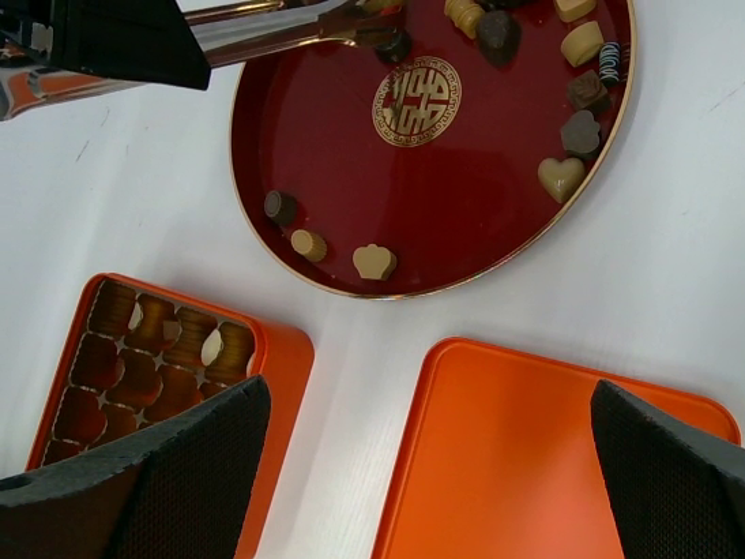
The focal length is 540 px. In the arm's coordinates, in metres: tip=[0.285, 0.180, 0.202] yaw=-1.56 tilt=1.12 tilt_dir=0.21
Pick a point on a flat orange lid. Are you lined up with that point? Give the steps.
Flat orange lid: at (544, 505)
Going straight down, the gripper lands at: (552, 416)
Offset right in the picture ≈ -0.008 m
Offset up in the picture ≈ -0.051 m
Picture right, in the arm's axes = (cos(yaw), sin(yaw)) = (cos(-1.56), sin(-1.56)) = (0.011, -1.000)
Picture up, in the arm's axes = (-sin(yaw), cos(yaw)) = (1.000, 0.011)
Move = offset right * picture right + offset up * picture up = -0.008 * (0.011, -1.000) + (-0.051) * (1.000, 0.011) = (-0.051, 0.007) m
New position = tip + move = (0.285, 0.180) + (-0.051, 0.007) = (0.234, 0.187) m
Length of the move = sqrt((-0.051)^2 + 0.007^2) = 0.051 m
Lined up (within 0.02 m)? 0.051 >= 0.02, so no
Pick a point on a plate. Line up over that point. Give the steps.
Plate: at (395, 205)
Going straight down, the gripper lands at: (552, 416)
Offset right in the picture ≈ -0.102 m
Offset up in the picture ≈ 0.148 m
Picture right, in the arm's axes = (cos(yaw), sin(yaw)) = (cos(-1.56), sin(-1.56)) = (0.011, -1.000)
Picture up, in the arm's axes = (-sin(yaw), cos(yaw)) = (1.000, 0.011)
Move = offset right * picture right + offset up * picture up = -0.102 * (0.011, -1.000) + 0.148 * (1.000, 0.011) = (0.147, 0.104) m
New position = tip + move = (0.285, 0.180) + (0.147, 0.104) = (0.432, 0.284) m
Length of the move = sqrt(0.147^2 + 0.104^2) = 0.180 m
Lined up before the move (within 0.02 m)? 0.180 >= 0.02, so no
